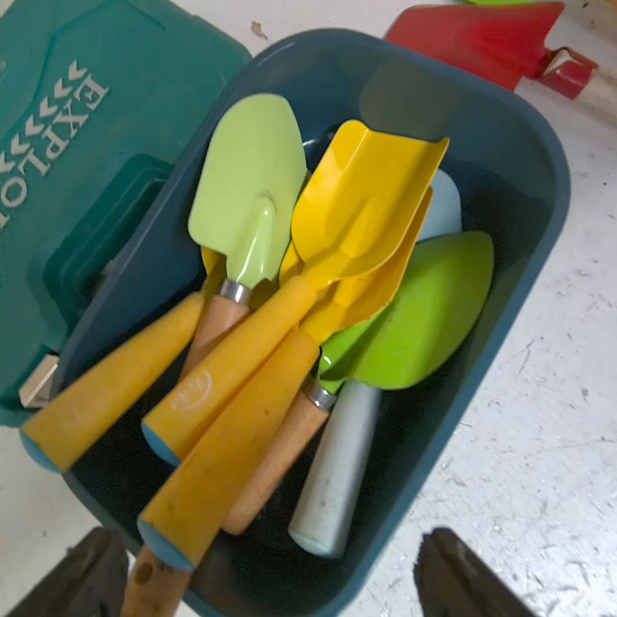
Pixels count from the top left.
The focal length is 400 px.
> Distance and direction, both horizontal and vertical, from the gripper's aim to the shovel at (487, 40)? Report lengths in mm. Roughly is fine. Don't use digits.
Right by one hundred twenty-four millimetres, up by one hundred twenty-two millimetres
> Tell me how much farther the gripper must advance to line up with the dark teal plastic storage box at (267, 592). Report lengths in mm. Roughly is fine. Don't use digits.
Forty-three millimetres
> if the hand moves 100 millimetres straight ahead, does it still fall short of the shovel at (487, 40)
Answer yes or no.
Yes
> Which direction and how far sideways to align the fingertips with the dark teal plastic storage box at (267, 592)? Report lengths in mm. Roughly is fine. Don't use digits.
Left by two millimetres
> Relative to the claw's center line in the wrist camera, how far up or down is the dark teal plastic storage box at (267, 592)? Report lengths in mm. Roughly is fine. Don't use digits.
Down by eighty-nine millimetres
